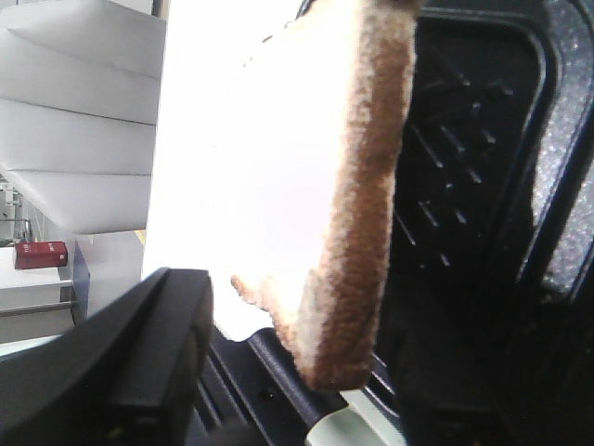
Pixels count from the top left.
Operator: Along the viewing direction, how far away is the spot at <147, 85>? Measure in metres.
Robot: Depth: 1.016 m.
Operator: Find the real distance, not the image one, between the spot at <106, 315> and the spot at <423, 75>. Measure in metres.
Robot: roughly 0.113 m
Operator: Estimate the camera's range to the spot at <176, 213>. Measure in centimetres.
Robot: 48.4 cm or so.
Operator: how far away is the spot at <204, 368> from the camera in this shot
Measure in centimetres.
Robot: The camera is 18.6 cm from the spot at <204, 368>.
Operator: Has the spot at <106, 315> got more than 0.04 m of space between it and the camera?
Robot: yes
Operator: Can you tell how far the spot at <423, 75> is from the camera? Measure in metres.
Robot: 0.143 m or so.
